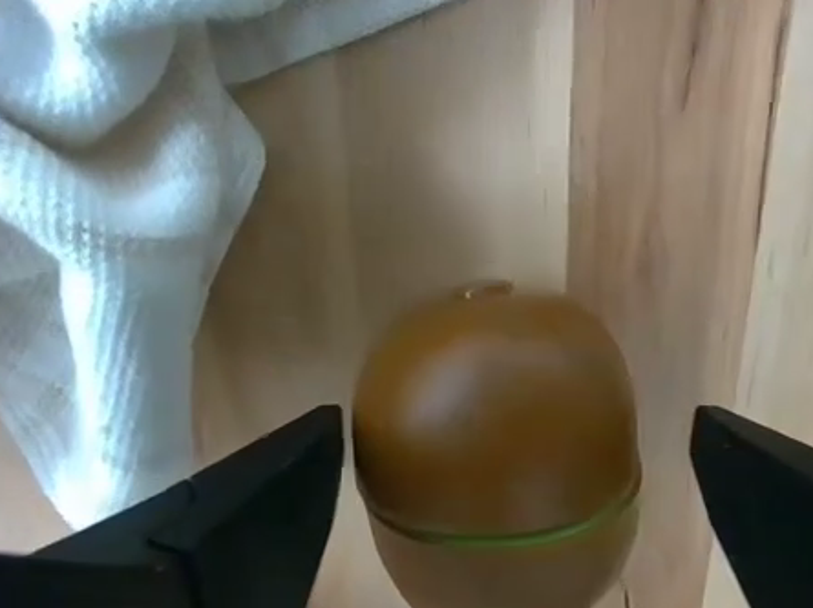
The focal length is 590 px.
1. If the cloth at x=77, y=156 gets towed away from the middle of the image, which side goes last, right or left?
Right.
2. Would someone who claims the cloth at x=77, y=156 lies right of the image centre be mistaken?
Yes.
